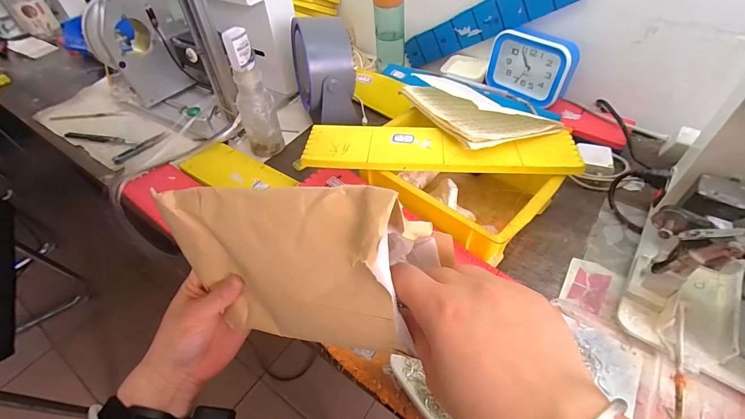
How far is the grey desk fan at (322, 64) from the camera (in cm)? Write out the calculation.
Edges: (318, 17), (330, 124)
Real size ≈ 18.4 cm
Size in the image = √((330 - 318)² + (124 - 17)²) = 108 px
Focal length ≈ 350 px
Depth = focal length × real size / size in the image = 350 × 18.4 / 108 = 59.6 cm
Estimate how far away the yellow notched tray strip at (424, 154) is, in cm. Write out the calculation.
Edges: (305, 146), (579, 154)
Real size ≈ 36.4 cm
Size in the image = √((579 - 305)² + (154 - 146)²) = 274 px
Depth = focal length × real size / size in the image = 350 × 36.4 / 274 = 46.5 cm
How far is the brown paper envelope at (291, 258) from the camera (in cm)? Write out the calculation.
Edges: (153, 196), (431, 230)
Real size ≈ 21.7 cm
Size in the image = √((431 - 153)² + (230 - 196)²) = 280 px
Depth = focal length × real size / size in the image = 350 × 21.7 / 280 = 27.1 cm
